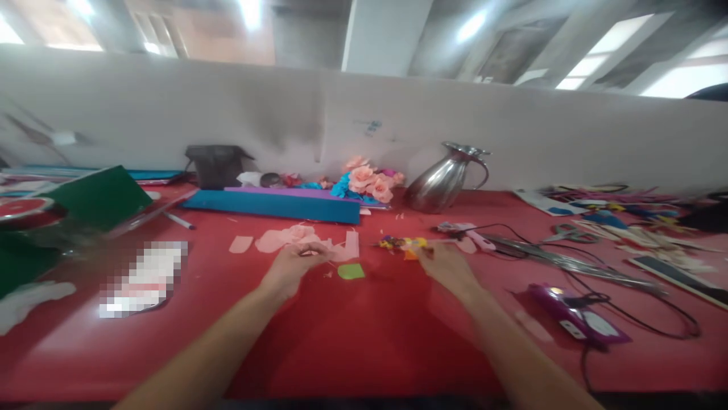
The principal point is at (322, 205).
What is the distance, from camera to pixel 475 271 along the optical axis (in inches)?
15.38

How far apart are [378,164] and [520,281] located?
1.667 ft

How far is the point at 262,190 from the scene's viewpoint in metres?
0.579

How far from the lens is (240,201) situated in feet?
1.639

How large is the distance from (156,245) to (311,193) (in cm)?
39.3

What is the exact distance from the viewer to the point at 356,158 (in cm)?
55.0

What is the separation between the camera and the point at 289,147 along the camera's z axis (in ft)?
1.865

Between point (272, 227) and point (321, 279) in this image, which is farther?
point (272, 227)

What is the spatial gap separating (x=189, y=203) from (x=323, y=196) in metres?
0.383

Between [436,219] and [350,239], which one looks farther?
[436,219]

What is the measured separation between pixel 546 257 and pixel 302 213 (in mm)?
630

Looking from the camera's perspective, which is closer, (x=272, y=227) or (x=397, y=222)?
(x=272, y=227)

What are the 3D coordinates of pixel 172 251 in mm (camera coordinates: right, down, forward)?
(-308, 126, 366)

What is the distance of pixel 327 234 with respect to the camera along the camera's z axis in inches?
17.85

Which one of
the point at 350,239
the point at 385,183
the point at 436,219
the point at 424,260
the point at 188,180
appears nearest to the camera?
the point at 424,260

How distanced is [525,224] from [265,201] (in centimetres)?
80.3

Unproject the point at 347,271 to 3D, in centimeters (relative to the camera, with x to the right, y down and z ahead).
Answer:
(5.0, 17.8, 36.0)

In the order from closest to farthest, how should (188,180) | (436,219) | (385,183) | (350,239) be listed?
(350,239)
(385,183)
(436,219)
(188,180)

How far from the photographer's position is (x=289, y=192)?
0.573 m

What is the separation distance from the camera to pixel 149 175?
0.570m

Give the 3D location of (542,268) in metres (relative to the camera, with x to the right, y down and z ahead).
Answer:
(0.505, 0.192, 0.410)

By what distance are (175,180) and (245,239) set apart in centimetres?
41.2

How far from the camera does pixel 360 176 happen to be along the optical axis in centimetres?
50.7
